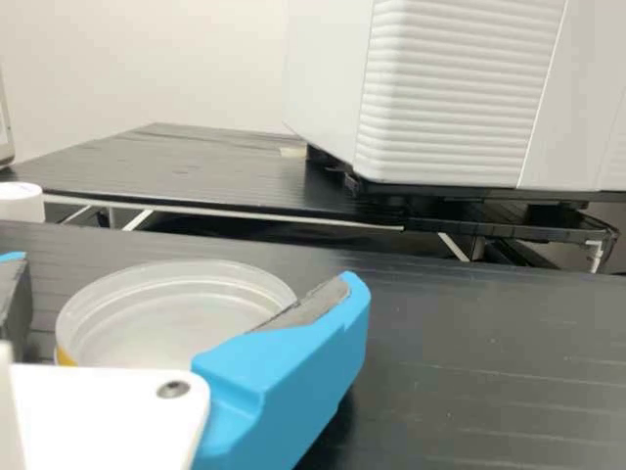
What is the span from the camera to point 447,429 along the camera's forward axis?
0.153 m

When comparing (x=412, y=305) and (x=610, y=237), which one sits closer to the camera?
(x=412, y=305)

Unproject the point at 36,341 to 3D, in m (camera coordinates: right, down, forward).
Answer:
(-0.114, 0.044, 0.184)

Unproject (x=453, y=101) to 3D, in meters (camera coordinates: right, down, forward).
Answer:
(0.100, -0.094, 0.313)

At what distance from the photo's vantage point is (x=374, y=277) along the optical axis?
26.7 centimetres

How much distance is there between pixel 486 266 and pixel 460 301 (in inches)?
2.48

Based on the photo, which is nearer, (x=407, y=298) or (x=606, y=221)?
(x=407, y=298)

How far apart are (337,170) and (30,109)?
0.758 metres

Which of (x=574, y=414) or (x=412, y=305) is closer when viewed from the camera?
(x=574, y=414)

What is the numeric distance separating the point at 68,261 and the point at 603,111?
0.385 meters

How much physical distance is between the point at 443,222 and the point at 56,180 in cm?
35.5

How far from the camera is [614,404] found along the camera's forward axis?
0.564ft

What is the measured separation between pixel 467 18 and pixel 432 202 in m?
0.189

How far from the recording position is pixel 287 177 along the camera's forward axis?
0.511m

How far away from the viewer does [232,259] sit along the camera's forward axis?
278 mm

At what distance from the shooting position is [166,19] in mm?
883

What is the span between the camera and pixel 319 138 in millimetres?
453

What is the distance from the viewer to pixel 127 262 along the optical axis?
26.0 centimetres

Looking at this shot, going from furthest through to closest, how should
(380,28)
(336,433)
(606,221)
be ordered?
(606,221)
(380,28)
(336,433)

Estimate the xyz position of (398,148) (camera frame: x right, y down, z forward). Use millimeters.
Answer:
(62, -62, 320)

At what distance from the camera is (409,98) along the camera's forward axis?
0.307m

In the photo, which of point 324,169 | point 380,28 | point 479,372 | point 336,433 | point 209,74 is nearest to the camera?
point 336,433

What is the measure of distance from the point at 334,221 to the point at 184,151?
304mm
